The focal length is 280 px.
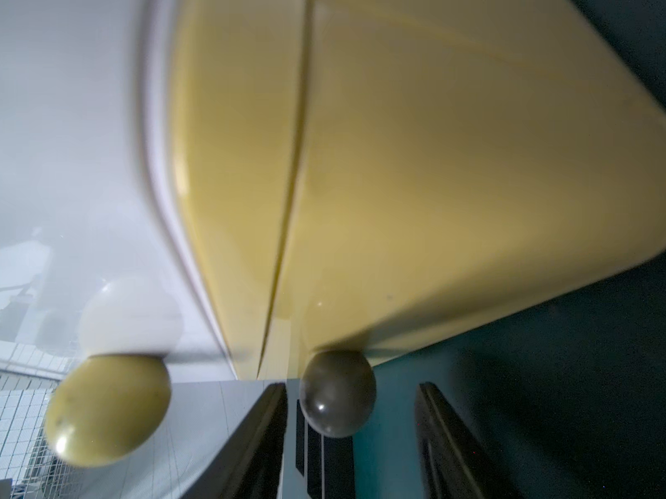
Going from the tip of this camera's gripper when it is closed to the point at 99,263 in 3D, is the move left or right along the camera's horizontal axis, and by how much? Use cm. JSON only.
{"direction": "left", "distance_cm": 4.9}

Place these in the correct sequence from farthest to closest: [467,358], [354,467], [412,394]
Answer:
1. [354,467]
2. [412,394]
3. [467,358]

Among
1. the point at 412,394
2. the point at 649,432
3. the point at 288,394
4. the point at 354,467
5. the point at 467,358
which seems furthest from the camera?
the point at 288,394

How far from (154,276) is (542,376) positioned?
0.091 m

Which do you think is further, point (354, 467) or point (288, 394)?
point (288, 394)

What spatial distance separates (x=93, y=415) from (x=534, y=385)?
0.112 m

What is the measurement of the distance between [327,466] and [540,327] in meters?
0.158

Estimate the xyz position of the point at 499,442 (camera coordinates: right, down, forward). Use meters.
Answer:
(0.047, 0.051, 0.078)

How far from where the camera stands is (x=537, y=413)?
0.069 m

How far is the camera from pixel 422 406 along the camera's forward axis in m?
0.081

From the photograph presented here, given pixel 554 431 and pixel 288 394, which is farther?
pixel 288 394

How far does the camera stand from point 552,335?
6.7cm

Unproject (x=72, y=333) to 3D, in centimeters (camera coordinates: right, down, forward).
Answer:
(-6.9, 2.1, 7.7)

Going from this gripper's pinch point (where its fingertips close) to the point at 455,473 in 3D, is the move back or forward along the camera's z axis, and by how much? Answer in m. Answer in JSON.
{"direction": "back", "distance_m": 0.035}

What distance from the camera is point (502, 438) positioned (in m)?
0.078

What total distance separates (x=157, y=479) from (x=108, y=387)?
25.07 inches

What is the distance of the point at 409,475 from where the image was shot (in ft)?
0.392

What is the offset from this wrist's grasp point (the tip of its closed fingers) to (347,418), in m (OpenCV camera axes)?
(-0.003, 0.003, -0.002)

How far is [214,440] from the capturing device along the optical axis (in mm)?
567

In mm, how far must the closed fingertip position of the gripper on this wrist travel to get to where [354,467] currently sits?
111

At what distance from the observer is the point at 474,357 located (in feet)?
0.293

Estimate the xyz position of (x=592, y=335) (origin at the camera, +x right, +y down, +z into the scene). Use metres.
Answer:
(0.056, 0.017, 0.059)

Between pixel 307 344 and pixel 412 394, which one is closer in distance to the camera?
pixel 307 344

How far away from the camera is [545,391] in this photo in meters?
0.067

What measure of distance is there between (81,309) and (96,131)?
0.046 m

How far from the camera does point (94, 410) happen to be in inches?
2.89

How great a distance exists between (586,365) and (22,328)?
13.4 cm
